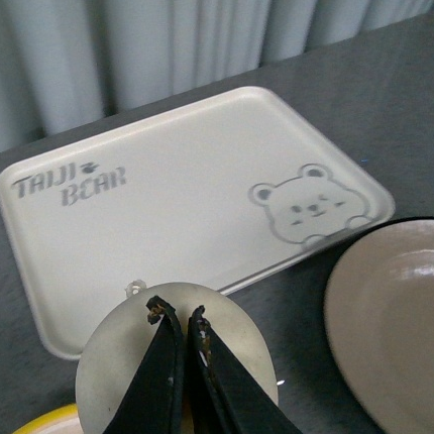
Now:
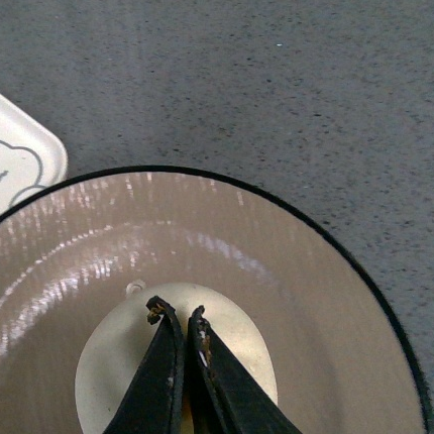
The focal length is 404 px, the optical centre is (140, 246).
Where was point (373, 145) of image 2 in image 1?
out of view
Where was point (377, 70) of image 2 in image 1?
out of view
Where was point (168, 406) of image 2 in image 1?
on the gripper
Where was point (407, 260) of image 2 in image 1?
out of view
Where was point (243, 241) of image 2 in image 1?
out of view
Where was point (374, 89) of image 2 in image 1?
out of view
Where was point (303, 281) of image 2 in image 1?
out of view
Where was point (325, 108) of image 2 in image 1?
out of view
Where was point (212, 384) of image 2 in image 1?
on the gripper
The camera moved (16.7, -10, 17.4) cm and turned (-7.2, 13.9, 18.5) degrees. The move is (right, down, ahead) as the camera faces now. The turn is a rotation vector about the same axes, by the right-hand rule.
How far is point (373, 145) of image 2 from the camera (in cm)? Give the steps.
Same point in image 1: out of view, so can't triangulate
Depth by eye ≈ 27.0 cm
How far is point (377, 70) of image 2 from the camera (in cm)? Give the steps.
Same point in image 1: out of view, so can't triangulate
Depth by eye ≈ 30.3 cm
